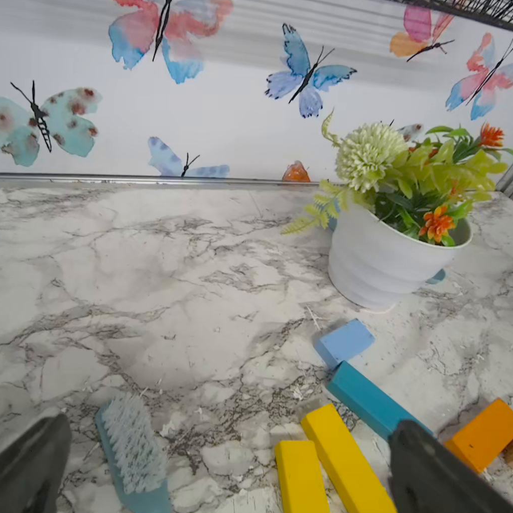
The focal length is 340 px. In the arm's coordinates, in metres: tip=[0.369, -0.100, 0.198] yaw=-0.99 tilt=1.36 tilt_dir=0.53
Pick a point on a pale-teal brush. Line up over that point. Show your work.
Pale-teal brush: pixel (135, 451)
Going straight down, the gripper lands: below the image
Gap right in the image ≈ -0.029 m
Gap up in the image ≈ 0.057 m
Image right, in the arm's axes = (cos(yaw), sin(yaw)) = (cos(-0.99), sin(-0.99)) = (0.549, -0.836)
Image up, in the arm's axes = (-sin(yaw), cos(yaw)) = (0.836, 0.549)
Move = gap right · image right + gap up · image up = -0.029 · (0.549, -0.836) + 0.057 · (0.836, 0.549) = (0.032, 0.056) m
Target = tip + move = (0.369, -0.100) + (0.032, 0.056) = (0.401, -0.044) m
Distance to move = √(0.032² + 0.056²) = 0.064 m
Lined up before moving (within 0.02 m)? 0.064 ≥ 0.02, so no
